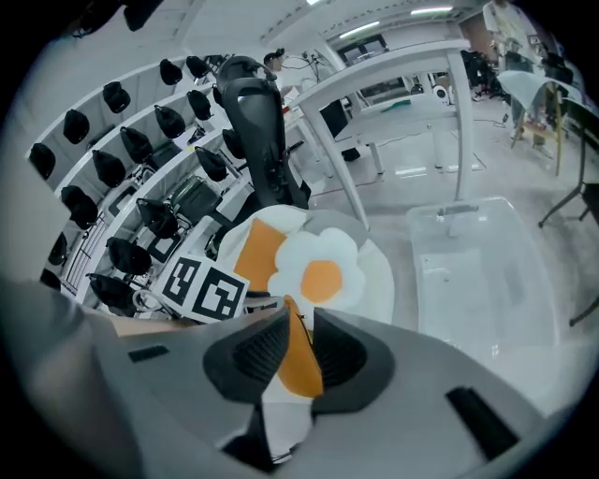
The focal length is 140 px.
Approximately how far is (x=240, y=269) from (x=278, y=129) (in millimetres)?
754

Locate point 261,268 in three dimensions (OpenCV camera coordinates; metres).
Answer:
(-0.156, 0.104, 0.511)

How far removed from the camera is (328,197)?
1.37 meters

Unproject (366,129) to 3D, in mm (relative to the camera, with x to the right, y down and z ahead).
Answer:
(245, -430, 439)

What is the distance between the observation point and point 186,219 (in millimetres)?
801

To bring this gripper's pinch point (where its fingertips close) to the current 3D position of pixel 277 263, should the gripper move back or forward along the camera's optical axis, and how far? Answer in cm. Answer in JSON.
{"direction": "forward", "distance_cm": 31.7}

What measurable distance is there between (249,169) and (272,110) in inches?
15.30

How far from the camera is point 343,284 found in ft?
1.36

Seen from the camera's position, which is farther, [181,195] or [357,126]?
[181,195]

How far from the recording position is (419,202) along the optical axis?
76.6 cm

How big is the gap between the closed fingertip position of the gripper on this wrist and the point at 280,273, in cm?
32.0

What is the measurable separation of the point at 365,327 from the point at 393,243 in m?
0.81

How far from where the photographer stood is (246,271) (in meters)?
0.53

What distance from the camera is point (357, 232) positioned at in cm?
52.3

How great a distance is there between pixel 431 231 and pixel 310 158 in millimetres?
2455

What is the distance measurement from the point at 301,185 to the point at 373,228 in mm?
529

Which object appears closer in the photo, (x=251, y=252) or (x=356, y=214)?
(x=251, y=252)

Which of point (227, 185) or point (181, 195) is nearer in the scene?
point (181, 195)

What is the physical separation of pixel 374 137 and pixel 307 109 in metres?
0.27

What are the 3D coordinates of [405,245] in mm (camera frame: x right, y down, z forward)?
(558, 29, 674)

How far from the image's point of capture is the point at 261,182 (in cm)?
56.8

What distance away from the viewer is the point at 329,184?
1.51 meters

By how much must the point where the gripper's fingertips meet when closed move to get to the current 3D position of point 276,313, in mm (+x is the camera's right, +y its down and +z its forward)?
(-12, 0, -12)

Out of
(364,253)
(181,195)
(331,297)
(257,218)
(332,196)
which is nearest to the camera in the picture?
(331,297)

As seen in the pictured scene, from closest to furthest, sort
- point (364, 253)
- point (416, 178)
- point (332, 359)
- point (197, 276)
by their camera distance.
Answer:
point (332, 359), point (197, 276), point (364, 253), point (416, 178)

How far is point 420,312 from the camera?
0.29 metres

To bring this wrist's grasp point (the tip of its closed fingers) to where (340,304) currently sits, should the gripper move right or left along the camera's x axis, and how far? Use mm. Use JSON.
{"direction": "right", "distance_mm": 123}
